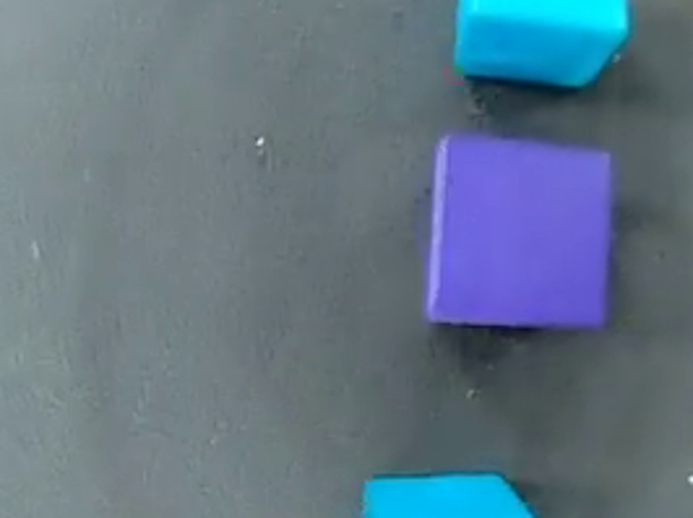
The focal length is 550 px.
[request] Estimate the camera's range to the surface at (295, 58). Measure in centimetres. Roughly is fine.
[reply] Around 12 cm.
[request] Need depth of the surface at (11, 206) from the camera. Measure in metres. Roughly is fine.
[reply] Around 0.13 m.
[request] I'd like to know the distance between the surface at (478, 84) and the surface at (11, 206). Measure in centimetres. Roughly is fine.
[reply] Around 12 cm.
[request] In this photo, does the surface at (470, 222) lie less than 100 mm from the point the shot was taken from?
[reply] Yes.
